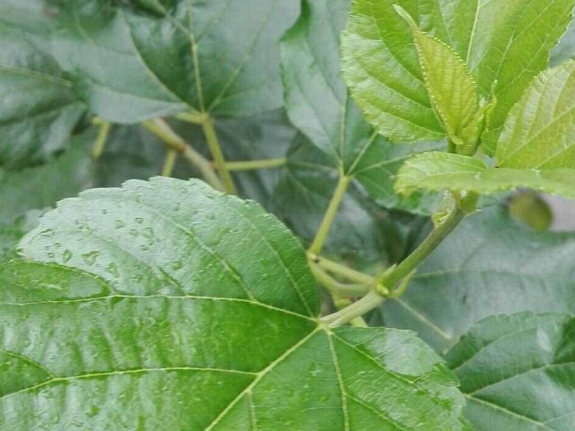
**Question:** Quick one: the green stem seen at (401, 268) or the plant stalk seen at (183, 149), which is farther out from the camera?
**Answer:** The plant stalk

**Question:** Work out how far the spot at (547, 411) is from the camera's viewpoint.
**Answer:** 37.1 cm

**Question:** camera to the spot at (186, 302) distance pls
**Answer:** 33.5 cm

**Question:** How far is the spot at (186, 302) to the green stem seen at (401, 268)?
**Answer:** 6.2 cm

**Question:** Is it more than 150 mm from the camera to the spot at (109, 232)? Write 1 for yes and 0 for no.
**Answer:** 1

